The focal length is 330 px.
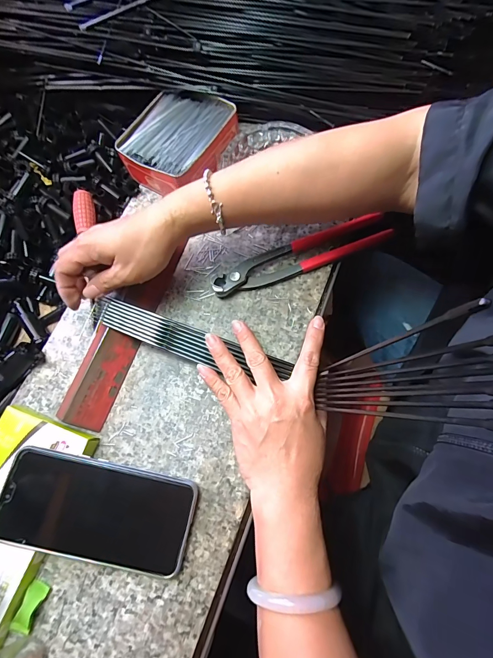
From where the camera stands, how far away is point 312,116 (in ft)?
1.267

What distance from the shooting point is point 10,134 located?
0.424m

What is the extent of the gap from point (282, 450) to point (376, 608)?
0.907 feet

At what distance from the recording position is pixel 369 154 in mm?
246

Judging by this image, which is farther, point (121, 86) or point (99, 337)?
point (121, 86)

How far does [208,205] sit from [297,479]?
23.4 centimetres

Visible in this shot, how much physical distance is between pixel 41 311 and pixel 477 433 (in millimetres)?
451

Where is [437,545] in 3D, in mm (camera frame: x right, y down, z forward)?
(134, 152, 227)

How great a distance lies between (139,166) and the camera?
368 mm

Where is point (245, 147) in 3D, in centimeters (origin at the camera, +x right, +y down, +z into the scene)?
(-0.1, -22.0, 40.1)

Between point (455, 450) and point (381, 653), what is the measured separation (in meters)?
0.308

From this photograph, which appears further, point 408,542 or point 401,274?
point 401,274

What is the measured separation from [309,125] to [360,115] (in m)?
0.058

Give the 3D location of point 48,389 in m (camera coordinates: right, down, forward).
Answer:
(-0.204, 0.062, 0.335)

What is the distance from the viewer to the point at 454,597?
0.202 m

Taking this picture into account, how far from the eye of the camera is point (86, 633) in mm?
262

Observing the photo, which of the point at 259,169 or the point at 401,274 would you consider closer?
the point at 259,169

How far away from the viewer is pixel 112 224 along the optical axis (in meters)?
0.284

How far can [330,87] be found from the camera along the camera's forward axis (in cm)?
36.9

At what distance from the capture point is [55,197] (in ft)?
1.291

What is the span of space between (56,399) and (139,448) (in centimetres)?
10.3

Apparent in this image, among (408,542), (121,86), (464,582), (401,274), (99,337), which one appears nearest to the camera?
(464,582)

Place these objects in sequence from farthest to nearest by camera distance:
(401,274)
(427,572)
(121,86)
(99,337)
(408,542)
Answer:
(401,274)
(121,86)
(99,337)
(408,542)
(427,572)
